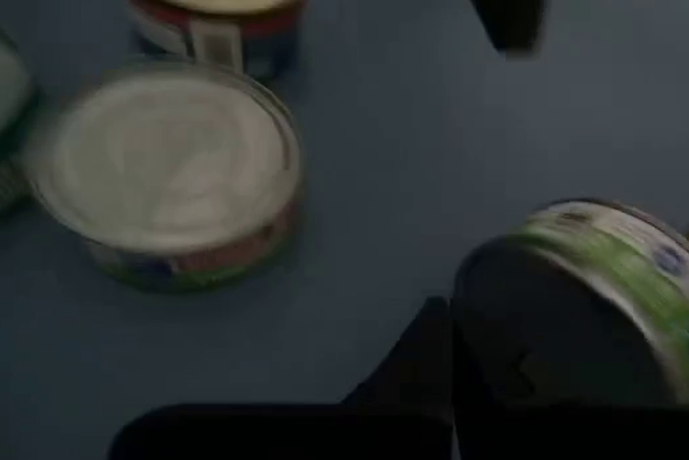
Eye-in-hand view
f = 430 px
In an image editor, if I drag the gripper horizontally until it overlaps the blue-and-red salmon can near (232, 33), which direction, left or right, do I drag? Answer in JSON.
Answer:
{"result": "left"}
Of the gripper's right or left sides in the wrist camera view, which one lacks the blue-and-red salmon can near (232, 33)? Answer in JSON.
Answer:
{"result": "right"}
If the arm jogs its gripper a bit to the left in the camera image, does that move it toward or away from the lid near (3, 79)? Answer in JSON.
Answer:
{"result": "toward"}
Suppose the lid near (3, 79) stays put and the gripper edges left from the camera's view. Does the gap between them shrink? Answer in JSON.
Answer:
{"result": "yes"}
